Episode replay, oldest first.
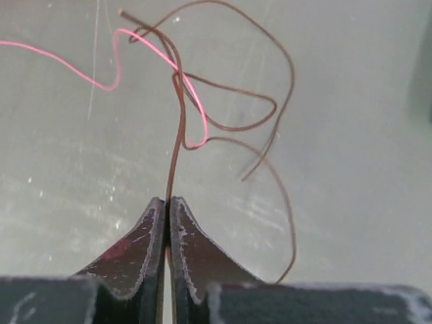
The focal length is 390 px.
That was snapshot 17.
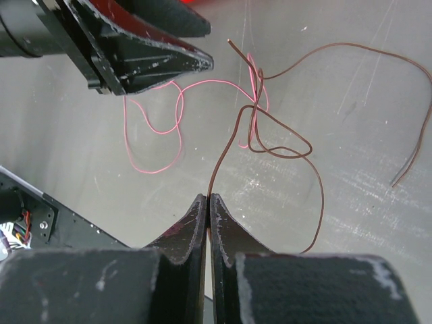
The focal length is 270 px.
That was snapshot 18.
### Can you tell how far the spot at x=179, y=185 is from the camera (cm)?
38.1 centimetres

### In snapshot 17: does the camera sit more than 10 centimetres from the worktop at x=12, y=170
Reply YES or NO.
YES

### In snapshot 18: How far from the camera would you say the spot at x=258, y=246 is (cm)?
7.8 centimetres

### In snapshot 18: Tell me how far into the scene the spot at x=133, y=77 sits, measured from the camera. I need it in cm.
21.6 centimetres

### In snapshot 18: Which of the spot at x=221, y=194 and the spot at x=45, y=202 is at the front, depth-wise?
The spot at x=221, y=194

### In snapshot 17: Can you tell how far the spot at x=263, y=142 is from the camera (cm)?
35.3 centimetres

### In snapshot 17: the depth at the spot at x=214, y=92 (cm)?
34.9 centimetres

